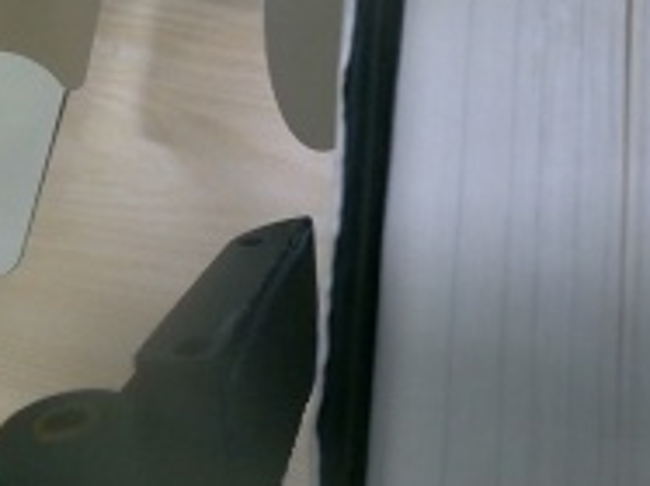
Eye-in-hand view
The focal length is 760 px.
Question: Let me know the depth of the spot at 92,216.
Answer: Around 300 millimeters.

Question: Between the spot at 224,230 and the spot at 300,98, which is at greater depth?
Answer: The spot at 224,230.

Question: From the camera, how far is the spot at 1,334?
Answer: Around 302 millimeters.

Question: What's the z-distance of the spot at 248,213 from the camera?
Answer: Around 283 millimeters.

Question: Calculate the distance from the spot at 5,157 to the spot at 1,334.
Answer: Around 67 millimeters.

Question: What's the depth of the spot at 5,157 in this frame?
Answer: Around 313 millimeters.

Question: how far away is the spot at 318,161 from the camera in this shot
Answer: Around 278 millimeters.

